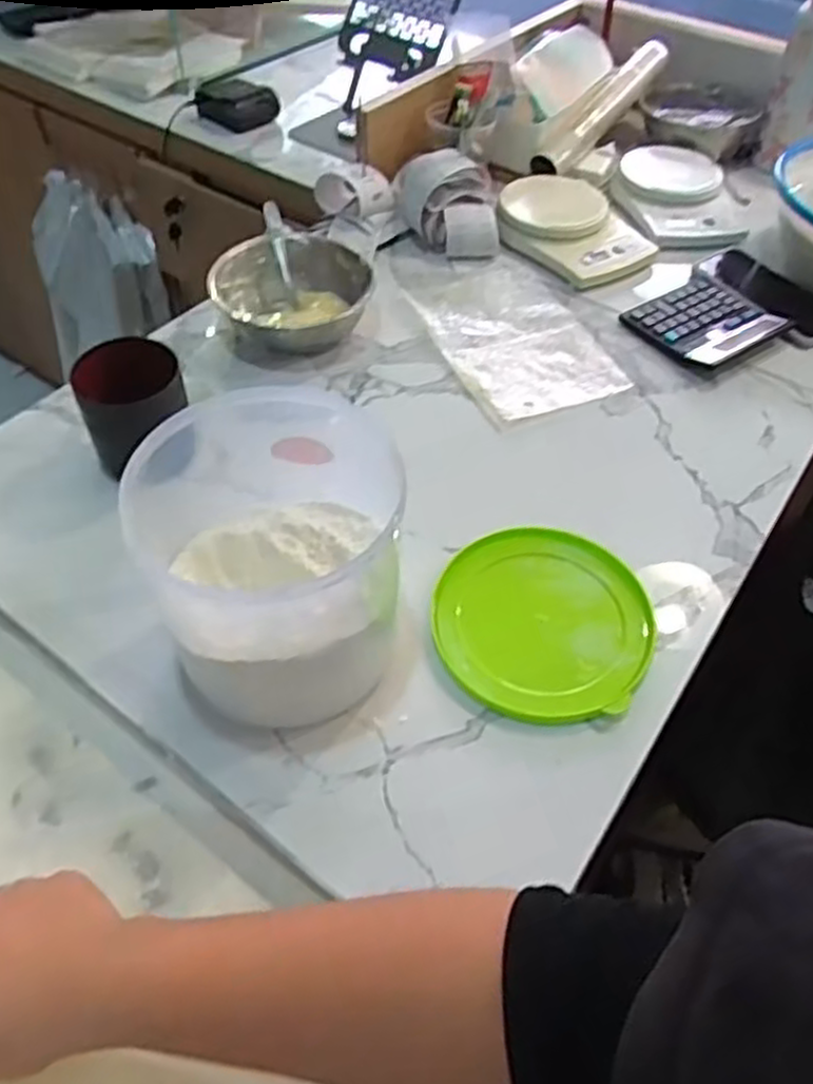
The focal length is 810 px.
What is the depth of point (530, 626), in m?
0.594
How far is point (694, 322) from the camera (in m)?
0.850
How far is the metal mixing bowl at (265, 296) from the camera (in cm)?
82.4
